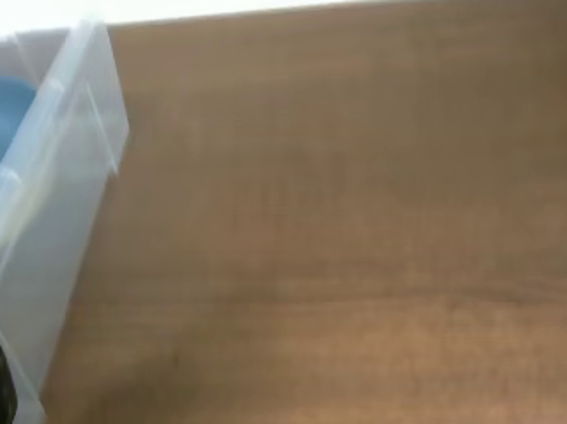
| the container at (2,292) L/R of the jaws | Left. |
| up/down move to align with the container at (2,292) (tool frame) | 0.113 m down. |
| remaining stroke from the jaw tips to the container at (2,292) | 0.172 m. |
